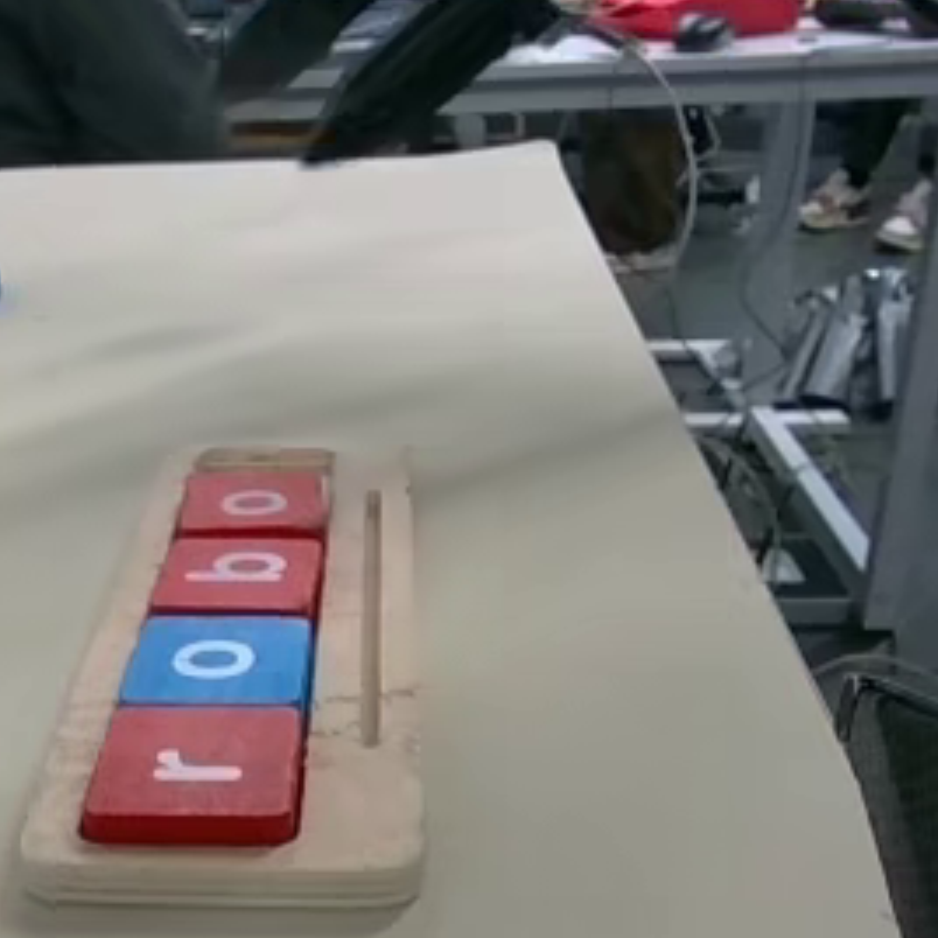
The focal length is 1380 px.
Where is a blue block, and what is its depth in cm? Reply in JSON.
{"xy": [190, 663], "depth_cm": 22.7}
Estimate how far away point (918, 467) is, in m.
1.460
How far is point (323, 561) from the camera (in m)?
0.271
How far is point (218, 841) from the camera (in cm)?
19.2
